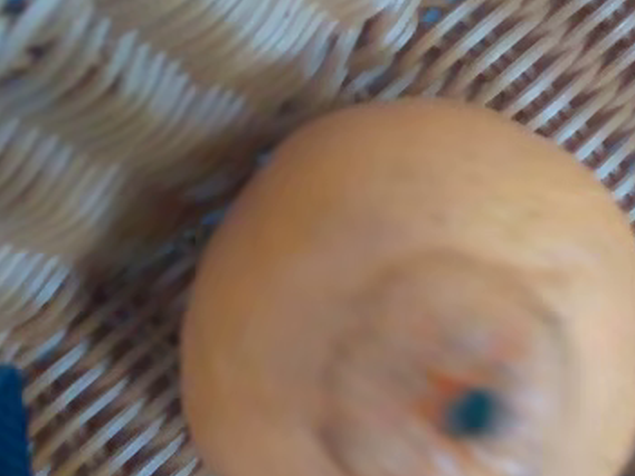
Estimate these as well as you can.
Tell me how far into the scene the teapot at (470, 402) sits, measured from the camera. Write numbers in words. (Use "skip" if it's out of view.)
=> skip
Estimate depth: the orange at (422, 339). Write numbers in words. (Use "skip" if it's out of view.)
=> One hundred fifty-two millimetres.
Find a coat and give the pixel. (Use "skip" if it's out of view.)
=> skip
